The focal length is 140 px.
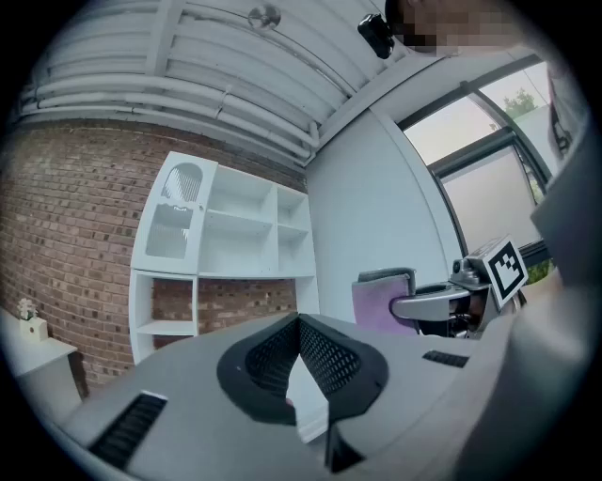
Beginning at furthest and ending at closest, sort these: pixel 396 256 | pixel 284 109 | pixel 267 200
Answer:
pixel 284 109
pixel 267 200
pixel 396 256

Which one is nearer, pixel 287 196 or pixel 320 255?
pixel 287 196

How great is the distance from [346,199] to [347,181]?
179 millimetres

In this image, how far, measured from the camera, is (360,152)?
1135 millimetres

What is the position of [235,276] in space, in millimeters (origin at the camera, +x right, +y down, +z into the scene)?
(-321, 179, 649)

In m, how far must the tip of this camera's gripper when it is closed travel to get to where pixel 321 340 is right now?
0.036

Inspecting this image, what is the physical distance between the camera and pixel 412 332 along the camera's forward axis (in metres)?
0.149

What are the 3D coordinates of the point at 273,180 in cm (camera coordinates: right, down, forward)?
(-29.3, -62.4, 140.7)

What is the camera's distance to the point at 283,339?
0.082 m

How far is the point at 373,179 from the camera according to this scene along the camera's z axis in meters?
1.027

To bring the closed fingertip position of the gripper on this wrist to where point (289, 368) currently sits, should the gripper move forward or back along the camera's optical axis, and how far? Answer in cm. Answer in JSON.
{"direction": "back", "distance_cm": 2.6}

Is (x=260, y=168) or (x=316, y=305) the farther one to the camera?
(x=260, y=168)

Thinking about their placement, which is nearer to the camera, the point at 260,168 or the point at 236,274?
the point at 236,274

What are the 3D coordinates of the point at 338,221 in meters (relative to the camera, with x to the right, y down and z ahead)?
(0.338, -0.176, 1.276)

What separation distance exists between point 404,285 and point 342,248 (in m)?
1.063

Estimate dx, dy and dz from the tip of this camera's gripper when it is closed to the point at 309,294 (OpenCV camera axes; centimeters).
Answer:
(5.3, 33.3, 86.2)

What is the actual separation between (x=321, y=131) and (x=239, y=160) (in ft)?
3.202

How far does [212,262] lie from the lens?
801mm

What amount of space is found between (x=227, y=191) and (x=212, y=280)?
2.087 feet

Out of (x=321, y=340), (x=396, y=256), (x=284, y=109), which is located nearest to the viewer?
(x=321, y=340)

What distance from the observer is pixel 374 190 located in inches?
40.03

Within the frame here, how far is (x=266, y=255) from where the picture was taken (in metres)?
0.900

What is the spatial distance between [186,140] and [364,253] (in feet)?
5.980

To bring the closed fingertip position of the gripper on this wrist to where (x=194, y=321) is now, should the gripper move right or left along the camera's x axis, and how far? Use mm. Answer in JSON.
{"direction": "left", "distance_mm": 461}

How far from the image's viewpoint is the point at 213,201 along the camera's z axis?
882mm

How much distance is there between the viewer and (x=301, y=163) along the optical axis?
5.044 feet

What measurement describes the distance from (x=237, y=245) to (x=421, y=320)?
0.994 m
